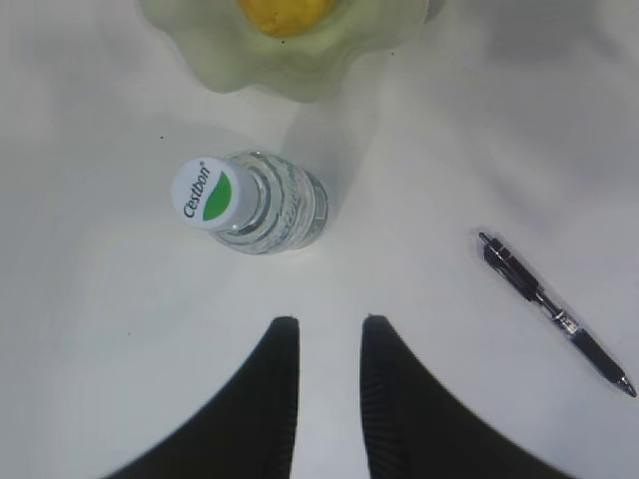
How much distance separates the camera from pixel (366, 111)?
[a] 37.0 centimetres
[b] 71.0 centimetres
a
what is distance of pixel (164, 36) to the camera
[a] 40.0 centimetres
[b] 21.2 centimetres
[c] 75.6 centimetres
a
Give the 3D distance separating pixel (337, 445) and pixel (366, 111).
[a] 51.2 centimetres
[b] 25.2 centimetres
b
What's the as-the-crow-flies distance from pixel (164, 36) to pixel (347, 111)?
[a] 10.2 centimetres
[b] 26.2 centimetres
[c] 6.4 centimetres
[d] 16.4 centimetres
d
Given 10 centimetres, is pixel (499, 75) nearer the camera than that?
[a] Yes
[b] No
b
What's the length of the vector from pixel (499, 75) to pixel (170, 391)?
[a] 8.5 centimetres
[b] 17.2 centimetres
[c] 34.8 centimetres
c
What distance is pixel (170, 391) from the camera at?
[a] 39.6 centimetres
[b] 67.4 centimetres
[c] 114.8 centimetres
a
